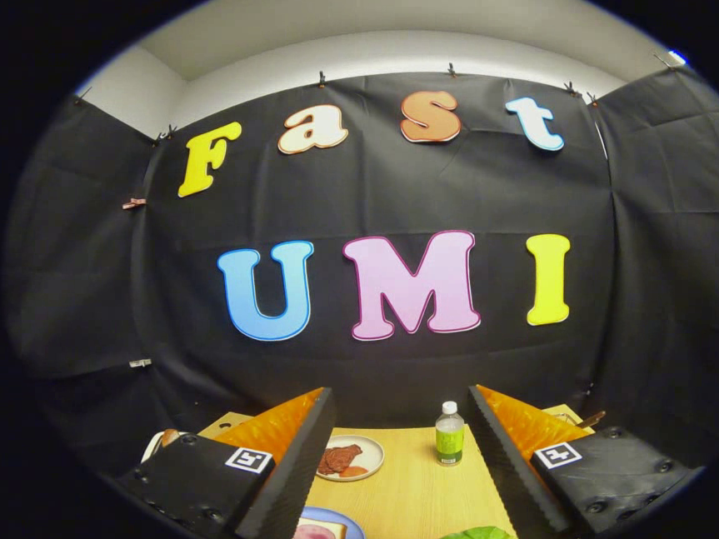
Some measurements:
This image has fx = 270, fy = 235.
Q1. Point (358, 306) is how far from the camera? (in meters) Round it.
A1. approx. 0.71 m

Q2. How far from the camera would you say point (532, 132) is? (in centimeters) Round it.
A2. approx. 61 cm

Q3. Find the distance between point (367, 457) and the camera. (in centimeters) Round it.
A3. approx. 50 cm

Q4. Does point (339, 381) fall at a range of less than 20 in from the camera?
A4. no

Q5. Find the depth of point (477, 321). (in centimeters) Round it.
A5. approx. 66 cm

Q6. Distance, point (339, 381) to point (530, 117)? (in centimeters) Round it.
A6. approx. 110 cm

